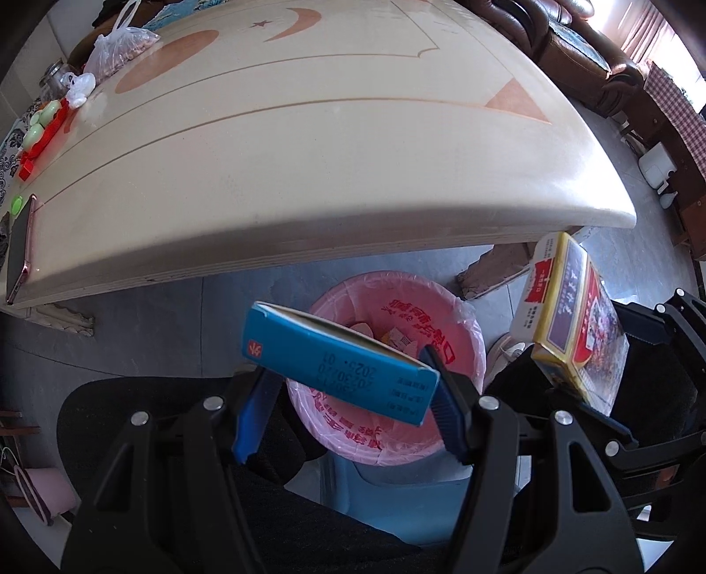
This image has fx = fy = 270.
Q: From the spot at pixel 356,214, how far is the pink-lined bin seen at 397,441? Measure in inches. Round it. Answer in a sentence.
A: Between the spot at pixel 356,214 and the pink-lined bin seen at 397,441, the distance is 13 in.
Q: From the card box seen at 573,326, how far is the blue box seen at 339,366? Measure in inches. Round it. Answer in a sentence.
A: Between the card box seen at 573,326 and the blue box seen at 339,366, the distance is 3 in.
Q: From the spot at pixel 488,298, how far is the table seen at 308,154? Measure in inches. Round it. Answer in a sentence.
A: Between the spot at pixel 488,298 and the table seen at 308,154, the distance is 24 in.
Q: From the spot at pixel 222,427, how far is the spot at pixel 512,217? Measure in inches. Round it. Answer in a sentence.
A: Between the spot at pixel 222,427 and the spot at pixel 512,217, the distance is 9 in.
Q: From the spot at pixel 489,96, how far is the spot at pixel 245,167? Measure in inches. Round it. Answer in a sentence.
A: Between the spot at pixel 489,96 and the spot at pixel 245,167, the distance is 10 in.
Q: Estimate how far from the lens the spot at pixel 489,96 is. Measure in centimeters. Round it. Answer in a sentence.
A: The spot at pixel 489,96 lies at roughly 21 cm from the camera.
